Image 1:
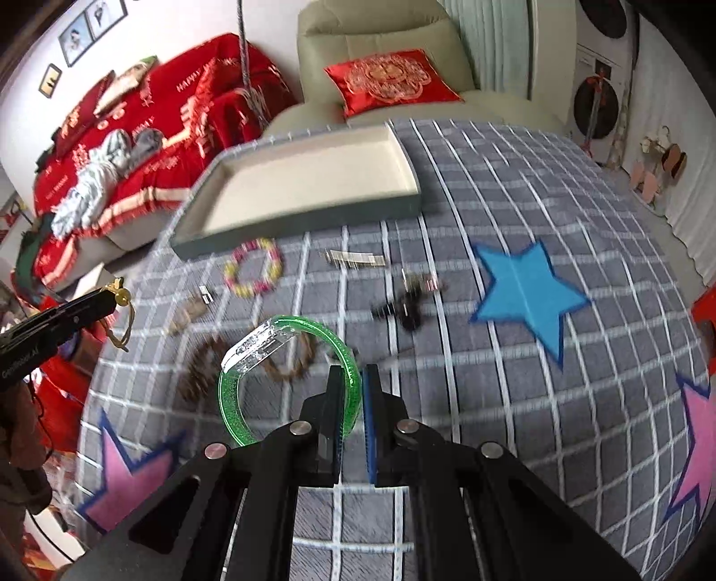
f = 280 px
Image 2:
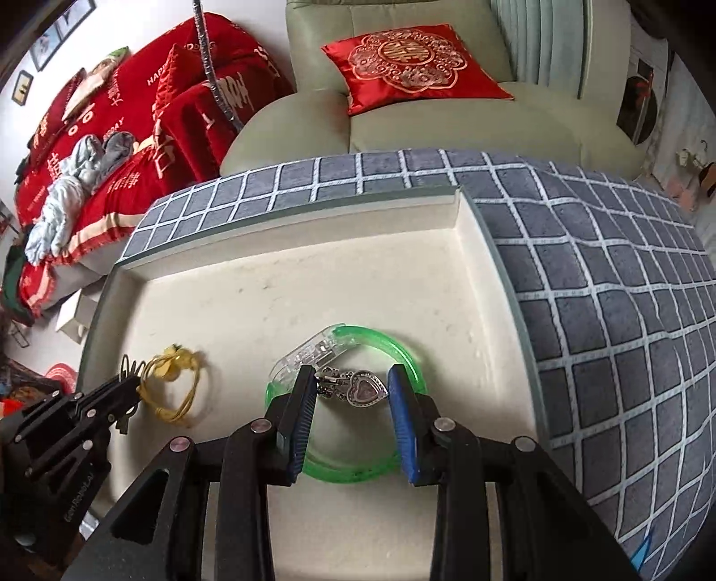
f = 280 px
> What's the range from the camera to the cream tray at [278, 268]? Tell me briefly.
Estimated at 17.5 cm.
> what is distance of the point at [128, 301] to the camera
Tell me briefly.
19.2 cm.
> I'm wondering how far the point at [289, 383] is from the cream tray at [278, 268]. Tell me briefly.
Looks like 7.9 cm.
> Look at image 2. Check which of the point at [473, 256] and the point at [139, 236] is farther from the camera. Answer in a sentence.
I think the point at [139, 236].
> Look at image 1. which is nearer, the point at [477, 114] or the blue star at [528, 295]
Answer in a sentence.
It's the blue star at [528, 295].
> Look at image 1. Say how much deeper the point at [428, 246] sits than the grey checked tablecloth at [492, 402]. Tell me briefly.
About 8.3 cm further away.
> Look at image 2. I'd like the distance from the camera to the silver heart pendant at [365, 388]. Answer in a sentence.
It's 12.4 cm away.
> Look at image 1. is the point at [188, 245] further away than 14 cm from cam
Yep.
